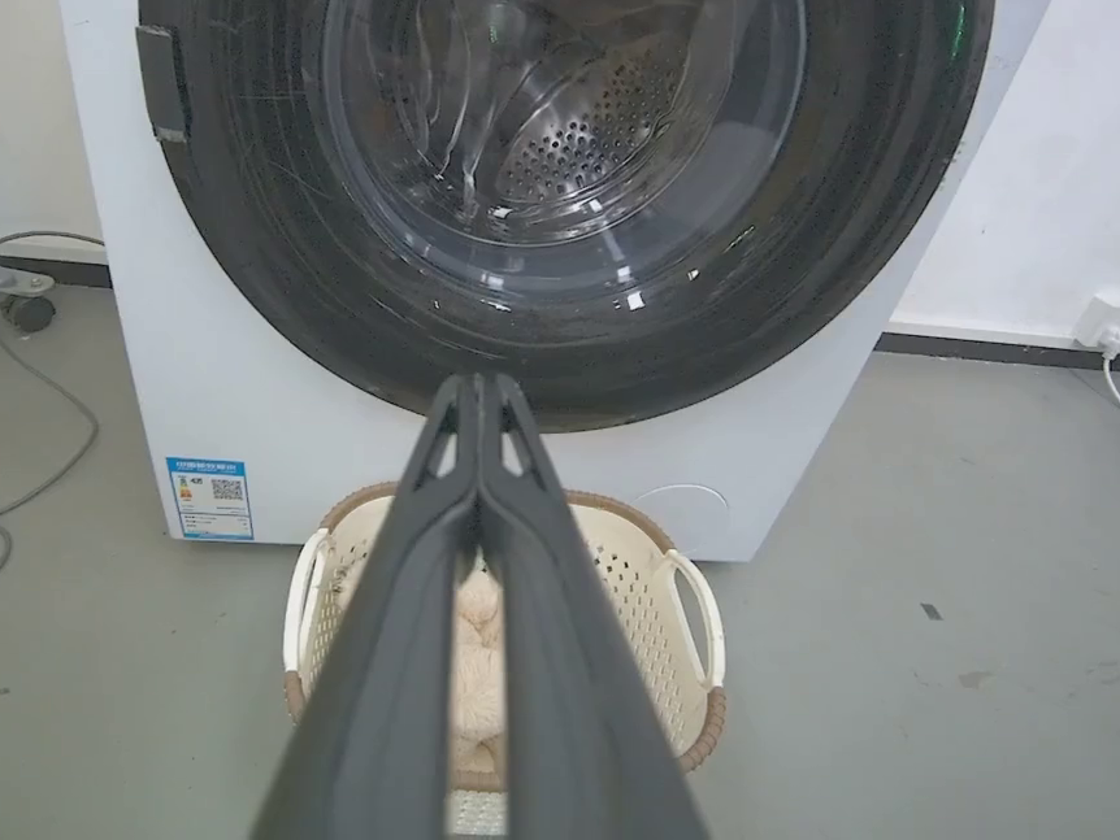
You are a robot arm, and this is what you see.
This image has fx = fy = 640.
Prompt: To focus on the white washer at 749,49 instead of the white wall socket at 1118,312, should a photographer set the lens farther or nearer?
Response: nearer

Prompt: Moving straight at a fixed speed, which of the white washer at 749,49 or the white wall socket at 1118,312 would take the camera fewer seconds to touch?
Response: the white washer

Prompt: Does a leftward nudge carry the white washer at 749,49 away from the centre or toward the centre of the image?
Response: toward the centre

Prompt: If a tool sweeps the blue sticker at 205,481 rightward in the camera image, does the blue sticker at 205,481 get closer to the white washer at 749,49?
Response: yes

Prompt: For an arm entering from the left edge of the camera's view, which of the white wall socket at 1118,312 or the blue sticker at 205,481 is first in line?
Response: the blue sticker

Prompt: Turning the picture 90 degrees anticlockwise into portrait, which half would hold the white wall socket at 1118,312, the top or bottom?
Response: top

